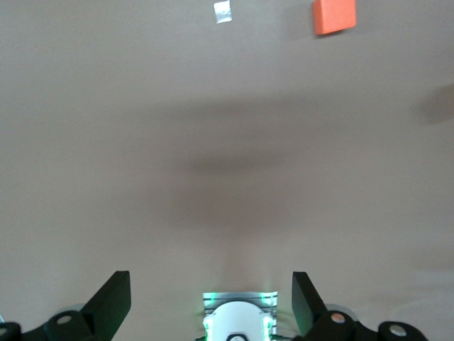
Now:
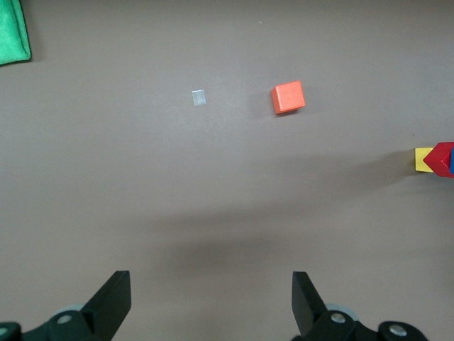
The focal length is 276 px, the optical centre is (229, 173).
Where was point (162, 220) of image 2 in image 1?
[183, 154]
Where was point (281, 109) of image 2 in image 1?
[324, 29]
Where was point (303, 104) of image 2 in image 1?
[353, 23]
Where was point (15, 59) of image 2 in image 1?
out of view
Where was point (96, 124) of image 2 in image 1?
[103, 46]
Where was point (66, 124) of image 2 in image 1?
[68, 46]
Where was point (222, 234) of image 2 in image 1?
[245, 170]
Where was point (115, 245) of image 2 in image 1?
[138, 177]
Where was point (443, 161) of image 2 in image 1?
out of view
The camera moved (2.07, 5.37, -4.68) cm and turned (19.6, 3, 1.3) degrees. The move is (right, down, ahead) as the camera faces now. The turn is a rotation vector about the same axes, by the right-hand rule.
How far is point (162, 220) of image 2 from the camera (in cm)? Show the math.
Match in image 1: (183, 154)
Lens distortion: small
Without the rotation = (183, 154) rotated by (-19.6, -3, -1.3) degrees = (167, 252)
Parallax in y = 252 − 220 = 32 px
Pixels from centre = 252 − 173 = 79 px
Depth = (focal length × move down − pixels from centre × move ahead) / parallax = (276 × 5.37 − 79 × (-4.68)) / 32 = (1482.12 − (-369.72)) / 32 = 1851.84 / 32 = 57.9 cm
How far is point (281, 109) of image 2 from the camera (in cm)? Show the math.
Match in image 1: (324, 29)
Lens distortion: small
Without the rotation = (324, 29) rotated by (-19.6, -3, -1.3) degrees = (297, 134)
Parallax in y = 134 − 109 = 25 px
Pixels from centre = 134 − 173 = -39 px
Depth = (focal length × move down − pixels from centre × move ahead) / parallax = (276 × 5.37 − (-39) × (-4.68)) / 25 = (1482.12 − 182.52) / 25 = 1299.6 / 25 = 52.0 cm
